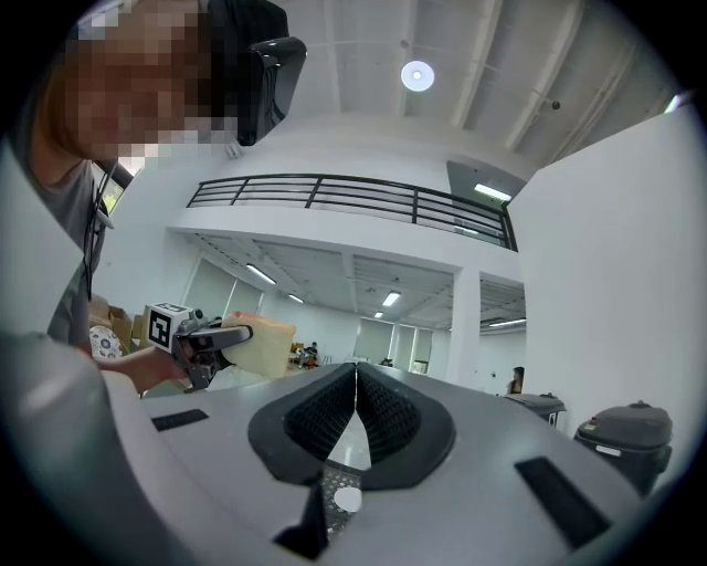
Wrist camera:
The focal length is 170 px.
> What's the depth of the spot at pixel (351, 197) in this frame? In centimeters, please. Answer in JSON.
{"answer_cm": 230}
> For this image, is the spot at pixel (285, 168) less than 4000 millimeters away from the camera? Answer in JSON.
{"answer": true}
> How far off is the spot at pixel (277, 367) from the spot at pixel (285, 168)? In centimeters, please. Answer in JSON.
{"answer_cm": 369}
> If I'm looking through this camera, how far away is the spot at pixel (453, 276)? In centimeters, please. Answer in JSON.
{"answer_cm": 252}
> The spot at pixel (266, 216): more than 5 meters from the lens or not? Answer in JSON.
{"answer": false}
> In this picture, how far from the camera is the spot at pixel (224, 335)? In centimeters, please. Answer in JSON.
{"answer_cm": 22}
